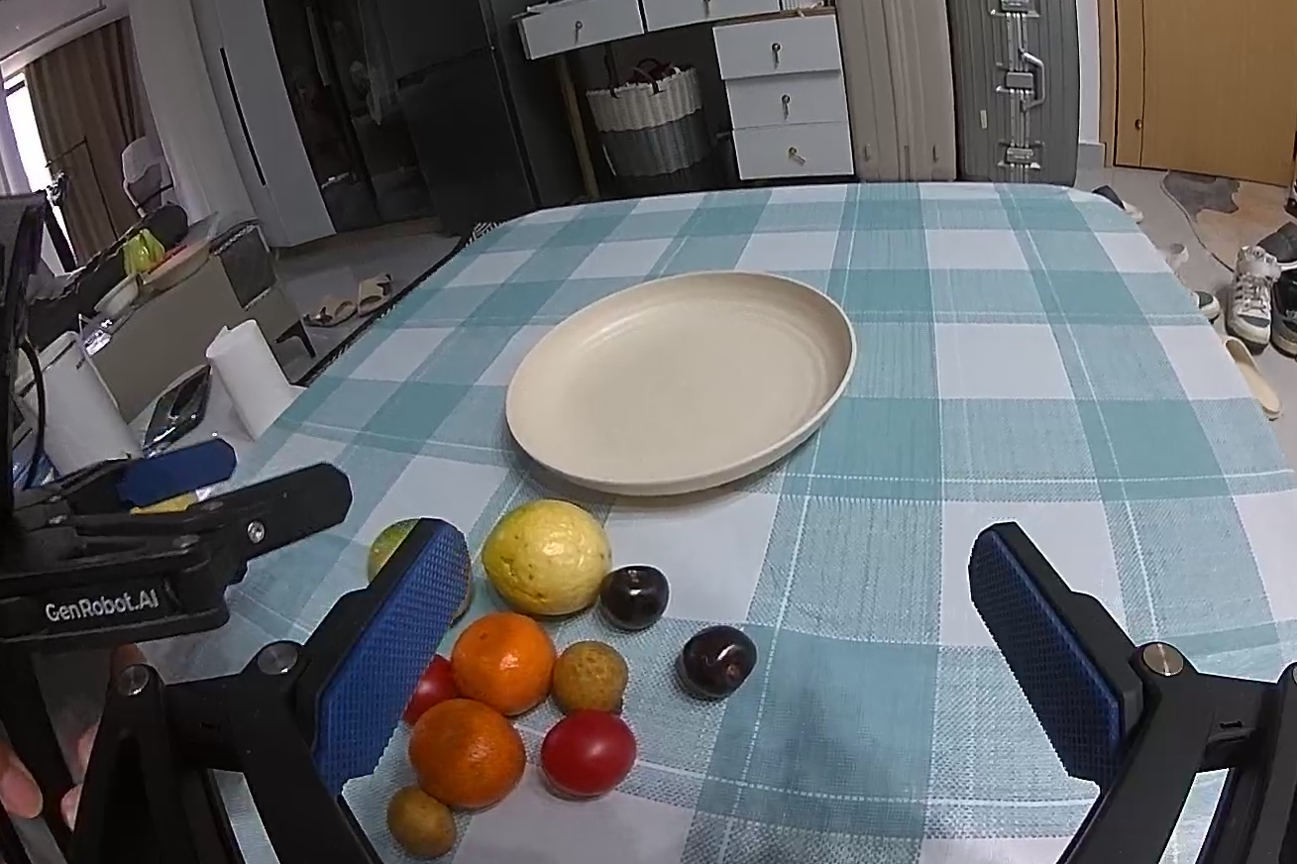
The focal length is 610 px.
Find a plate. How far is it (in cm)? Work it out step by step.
Pixel: (677, 385)
Endpoints: (510, 427), (854, 341)
Apparent size = √((854 − 510)² + (427 − 341)²) = 355 px
Actual size ≈ 19.2 cm
Distance = focal length × actual size / apparent size = 610 × 19.2 / 355 = 33.0 cm
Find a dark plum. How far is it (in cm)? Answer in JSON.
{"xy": [715, 663], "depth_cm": 18.8}
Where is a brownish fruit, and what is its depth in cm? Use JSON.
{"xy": [589, 672], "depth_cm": 18.5}
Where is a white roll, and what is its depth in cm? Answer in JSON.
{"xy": [242, 359], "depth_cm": 51.1}
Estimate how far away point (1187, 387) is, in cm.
27.0
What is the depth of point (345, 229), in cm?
250.1
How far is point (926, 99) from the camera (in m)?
1.458
